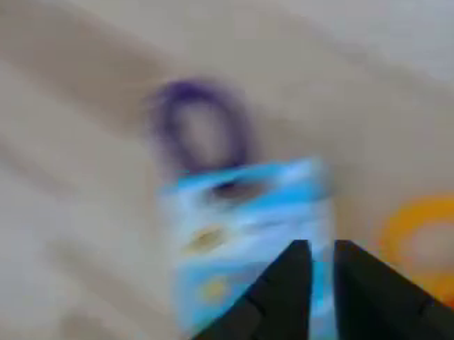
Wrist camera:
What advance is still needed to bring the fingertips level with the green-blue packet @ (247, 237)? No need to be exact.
roughly 8 cm
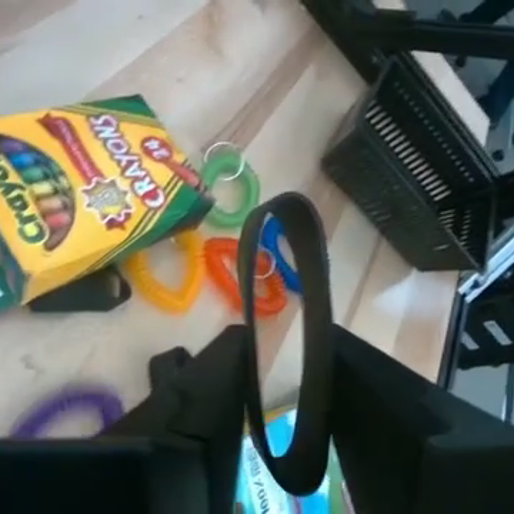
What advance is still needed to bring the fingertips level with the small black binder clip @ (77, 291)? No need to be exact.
roughly 9 cm
